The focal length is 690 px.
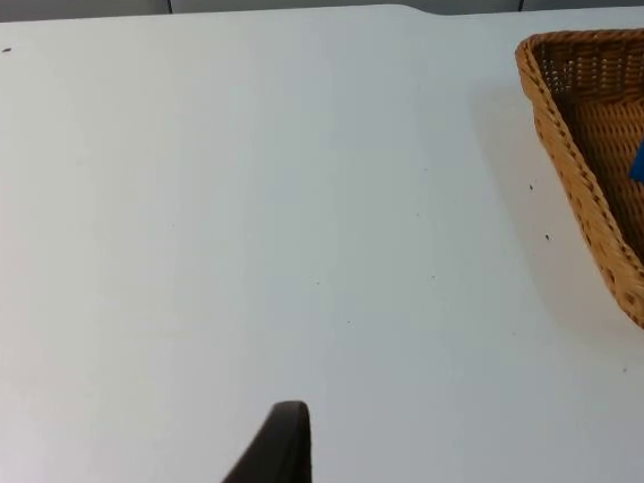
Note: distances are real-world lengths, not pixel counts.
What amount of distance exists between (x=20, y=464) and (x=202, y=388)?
110mm

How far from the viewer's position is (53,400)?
43.6 centimetres

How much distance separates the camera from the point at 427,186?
0.565 m

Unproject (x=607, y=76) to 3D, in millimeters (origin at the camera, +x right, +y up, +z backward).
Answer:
(251, 146, -612)

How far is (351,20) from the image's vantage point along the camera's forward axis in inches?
28.99

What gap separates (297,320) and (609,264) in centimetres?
21.2

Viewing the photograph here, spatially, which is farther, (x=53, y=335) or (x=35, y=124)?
(x=35, y=124)

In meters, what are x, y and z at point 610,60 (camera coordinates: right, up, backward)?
(0.251, 0.158, -0.605)

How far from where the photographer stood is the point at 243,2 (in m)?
0.795

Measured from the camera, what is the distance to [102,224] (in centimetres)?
53.8

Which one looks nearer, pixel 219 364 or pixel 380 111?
pixel 219 364

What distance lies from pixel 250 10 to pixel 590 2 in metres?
0.392

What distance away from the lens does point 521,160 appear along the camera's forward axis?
58.6 centimetres

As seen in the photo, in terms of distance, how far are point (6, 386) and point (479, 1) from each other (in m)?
0.631

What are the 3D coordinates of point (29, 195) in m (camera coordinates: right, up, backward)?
(-0.230, 0.037, -0.560)

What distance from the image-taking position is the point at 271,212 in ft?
1.792

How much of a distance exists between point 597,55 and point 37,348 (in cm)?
50.2

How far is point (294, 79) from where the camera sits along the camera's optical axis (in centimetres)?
66.6

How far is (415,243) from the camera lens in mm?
522

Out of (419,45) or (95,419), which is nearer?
(95,419)

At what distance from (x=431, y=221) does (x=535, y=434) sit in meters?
0.185
